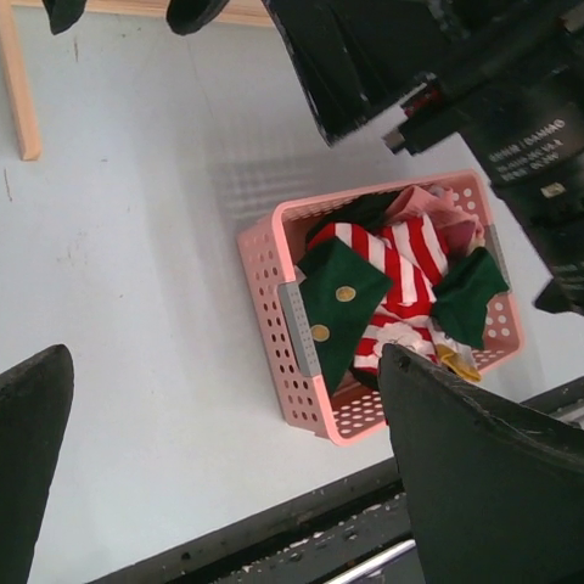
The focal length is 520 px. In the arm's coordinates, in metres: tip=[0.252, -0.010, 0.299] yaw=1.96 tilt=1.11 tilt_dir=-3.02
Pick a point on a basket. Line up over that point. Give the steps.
Basket: pixel (304, 394)
Spot straight below the gripper: (49, 373)
Gap right in the image ≈ 0.209 m
Gap up in the image ≈ -0.019 m
Image right, in the arm's axes = (cos(yaw), sin(yaw)) = (cos(1.96), sin(1.96)) = (-0.379, 0.925)
Image up, in the arm's axes = (-sin(yaw), cos(yaw)) = (-0.925, -0.379)
Move = gap right * image right + gap up * image up = 0.209 * (-0.379, 0.925) + (-0.019) * (-0.925, -0.379) = (-0.062, 0.201) m
New position = tip + move = (0.252, -0.010) + (-0.062, 0.201) = (0.190, 0.191) m
Length of the move = sqrt((-0.062)^2 + 0.201^2) = 0.210 m
Already lined up (within 0.02 m)? 0.210 >= 0.02, so no
